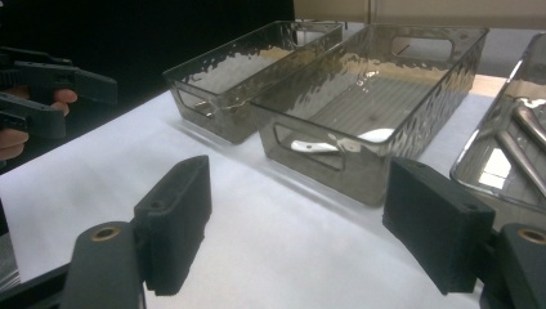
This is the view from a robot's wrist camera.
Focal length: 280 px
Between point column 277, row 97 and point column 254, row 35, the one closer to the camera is point column 277, row 97.
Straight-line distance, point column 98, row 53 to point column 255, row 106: 63 cm.
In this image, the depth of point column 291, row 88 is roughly 34 cm.
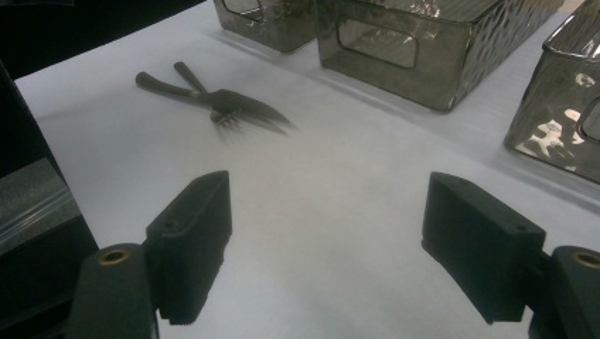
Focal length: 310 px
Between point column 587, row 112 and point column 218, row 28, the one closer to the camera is point column 587, row 112.
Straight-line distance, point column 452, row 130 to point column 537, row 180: 7 cm.
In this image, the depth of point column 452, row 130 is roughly 24 cm.
